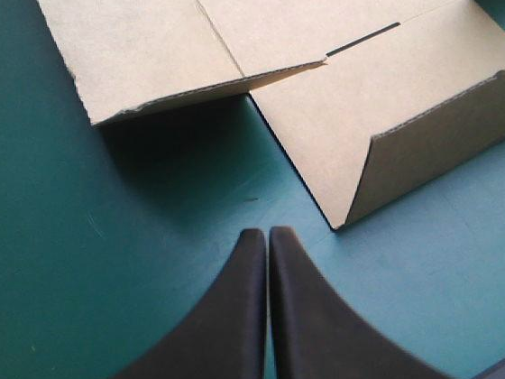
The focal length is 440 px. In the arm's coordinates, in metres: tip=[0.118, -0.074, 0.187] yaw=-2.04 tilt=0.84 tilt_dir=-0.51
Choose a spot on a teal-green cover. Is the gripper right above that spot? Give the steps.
Teal-green cover: at (87, 292)
Spot straight below the gripper: (258, 315)
Error right in the picture ~ -0.087 m
Error up in the picture ~ 0.013 m
Picture right, in the arm's axes = (cos(yaw), sin(yaw)) = (cos(-2.04), sin(-2.04)) = (-0.452, -0.892)
Picture up, in the arm's axes = (-sin(yaw), cos(yaw)) = (0.892, -0.452)
Move = error right * picture right + error up * picture up = -0.087 * (-0.452, -0.892) + 0.013 * (0.892, -0.452) = (0.051, 0.072) m
Target = tip + move = (0.118, -0.074) + (0.051, 0.072) = (0.169, -0.002) m
Length of the move = sqrt(0.051**2 + 0.072**2) = 0.088 m
Lined up (within 0.02 m)? 0.088 >= 0.02, so no
